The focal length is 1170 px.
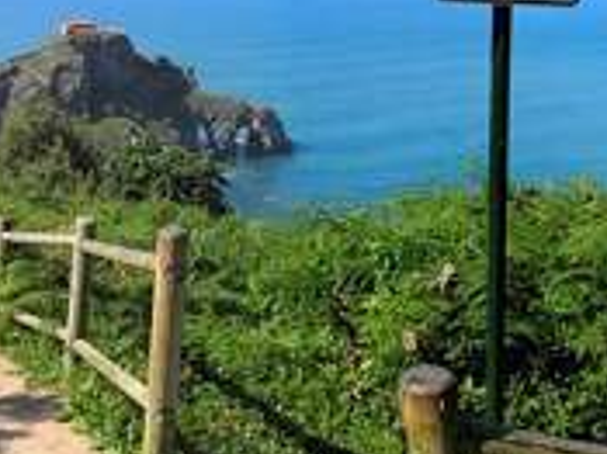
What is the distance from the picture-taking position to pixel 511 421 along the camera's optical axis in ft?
20.3

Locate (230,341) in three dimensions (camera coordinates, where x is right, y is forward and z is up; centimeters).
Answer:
(-39, 743, -68)

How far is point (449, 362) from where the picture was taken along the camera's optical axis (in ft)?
21.1

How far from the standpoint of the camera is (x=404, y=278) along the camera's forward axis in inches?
271

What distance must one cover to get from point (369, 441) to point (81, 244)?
212 centimetres

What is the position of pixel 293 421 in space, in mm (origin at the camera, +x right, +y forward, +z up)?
(-22, 6840, -1077)

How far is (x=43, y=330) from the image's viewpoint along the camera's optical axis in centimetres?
833

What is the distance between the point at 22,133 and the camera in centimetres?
4634

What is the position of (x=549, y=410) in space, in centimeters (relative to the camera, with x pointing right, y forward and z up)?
(130, 615, -98)

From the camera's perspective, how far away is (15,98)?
8274cm

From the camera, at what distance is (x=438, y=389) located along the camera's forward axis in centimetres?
314

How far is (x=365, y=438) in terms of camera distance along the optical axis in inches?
260

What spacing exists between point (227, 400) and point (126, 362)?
846 millimetres

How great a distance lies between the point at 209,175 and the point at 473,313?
4440 cm

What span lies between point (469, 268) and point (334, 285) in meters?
0.99

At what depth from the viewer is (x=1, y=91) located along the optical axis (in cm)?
8353

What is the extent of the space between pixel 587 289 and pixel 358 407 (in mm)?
1475

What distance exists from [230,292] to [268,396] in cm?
132
